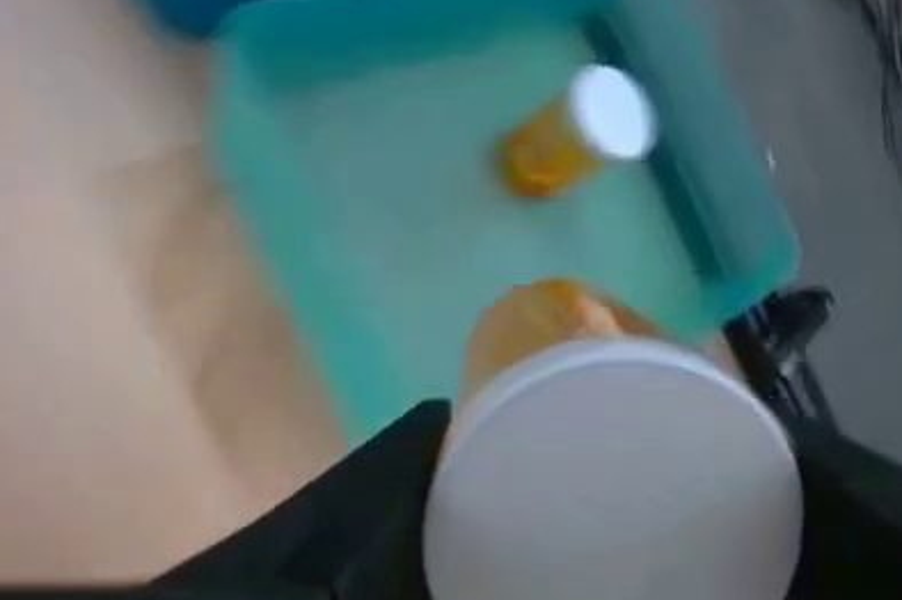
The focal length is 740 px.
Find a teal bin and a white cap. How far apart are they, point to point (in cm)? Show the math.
Teal bin: pixel (381, 79), depth ~ 34.3 cm
White cap: pixel (614, 511), depth ~ 8.3 cm
Difference across the image ~ 15.2 cm
Depth difference = 34.3 - 8.3 = 26.0 cm
Distance = sqrt(difference across the image**2 + depth difference**2) = sqrt(15.2**2 + 26.0**2) = 30.1 cm
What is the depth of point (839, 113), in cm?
244.9
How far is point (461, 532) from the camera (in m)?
0.082
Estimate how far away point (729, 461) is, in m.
0.083
